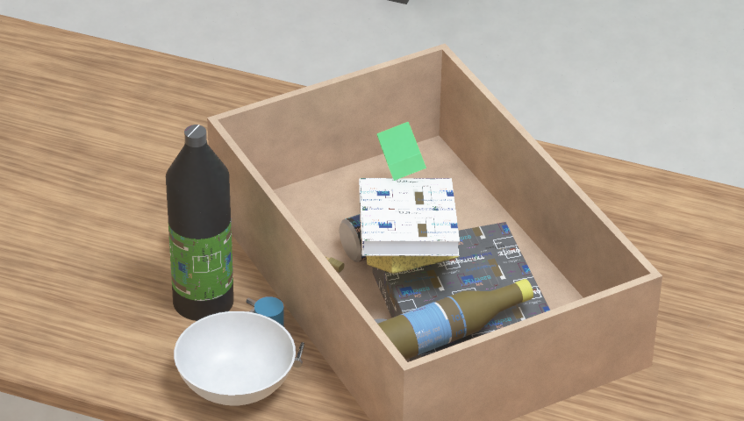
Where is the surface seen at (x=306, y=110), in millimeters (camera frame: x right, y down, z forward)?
(-98, -150, 3591)

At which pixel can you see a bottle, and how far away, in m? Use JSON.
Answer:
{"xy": [451, 317], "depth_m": 3.284}

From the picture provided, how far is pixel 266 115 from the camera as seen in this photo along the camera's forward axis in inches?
140.07

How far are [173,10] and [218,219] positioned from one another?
234.2cm

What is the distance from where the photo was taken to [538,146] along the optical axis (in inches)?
136.88

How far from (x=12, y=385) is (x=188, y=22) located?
2329mm

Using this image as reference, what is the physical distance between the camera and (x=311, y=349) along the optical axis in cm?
339.2

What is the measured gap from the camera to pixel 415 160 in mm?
3484

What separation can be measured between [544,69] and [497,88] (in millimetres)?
129

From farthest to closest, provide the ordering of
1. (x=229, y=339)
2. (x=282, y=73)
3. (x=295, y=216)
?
(x=282, y=73), (x=295, y=216), (x=229, y=339)

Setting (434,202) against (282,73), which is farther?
(282,73)

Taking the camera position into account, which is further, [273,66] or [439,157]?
[273,66]

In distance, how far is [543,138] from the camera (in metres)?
5.25

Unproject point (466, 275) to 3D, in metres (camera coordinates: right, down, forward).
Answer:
(0.135, 0.093, 3.429)

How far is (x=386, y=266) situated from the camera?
3.37 metres

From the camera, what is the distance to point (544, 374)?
3.27 meters

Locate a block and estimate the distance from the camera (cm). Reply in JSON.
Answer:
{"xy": [401, 151], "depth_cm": 350.0}

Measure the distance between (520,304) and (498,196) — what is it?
0.29 meters

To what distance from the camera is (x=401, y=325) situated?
10.711 ft
